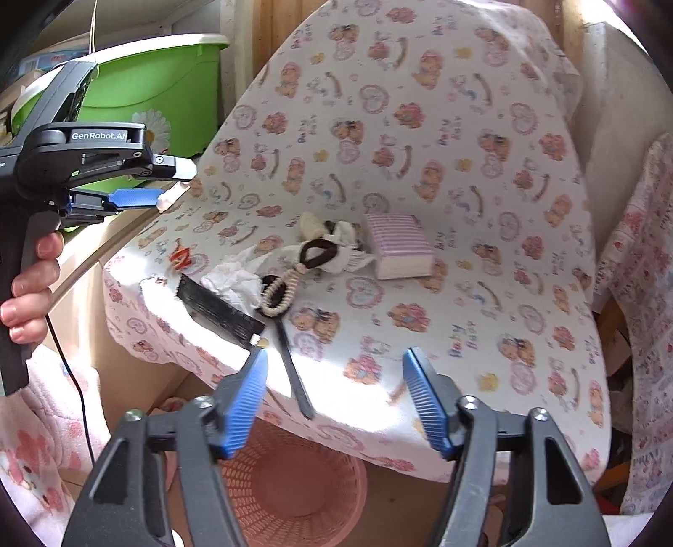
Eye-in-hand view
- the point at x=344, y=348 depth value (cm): 17.4
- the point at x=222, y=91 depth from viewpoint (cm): 42.7
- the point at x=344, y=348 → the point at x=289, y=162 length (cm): 24.6
